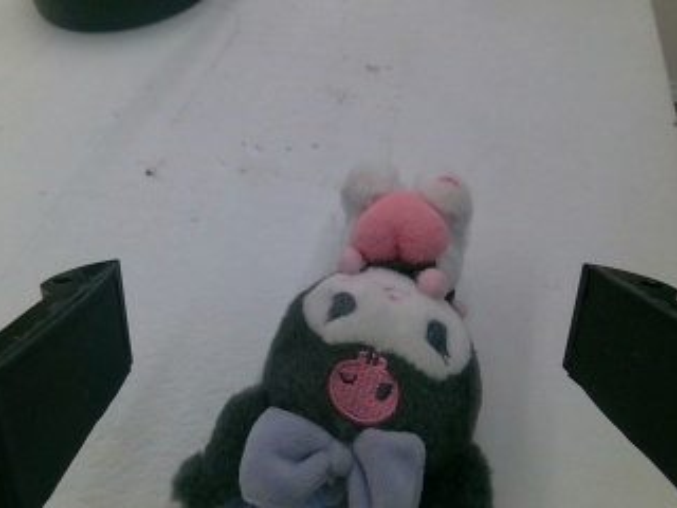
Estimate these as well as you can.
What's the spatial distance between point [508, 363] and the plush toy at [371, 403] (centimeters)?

The distance is about 7.9 cm.

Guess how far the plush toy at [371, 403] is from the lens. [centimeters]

Roughly 12.4 cm from the viewpoint.

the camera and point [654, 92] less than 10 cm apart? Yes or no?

No

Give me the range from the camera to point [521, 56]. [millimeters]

Around 285 mm.

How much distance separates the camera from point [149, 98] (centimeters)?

Point [149, 98] sits about 27.1 cm away.

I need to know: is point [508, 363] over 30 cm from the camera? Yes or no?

No

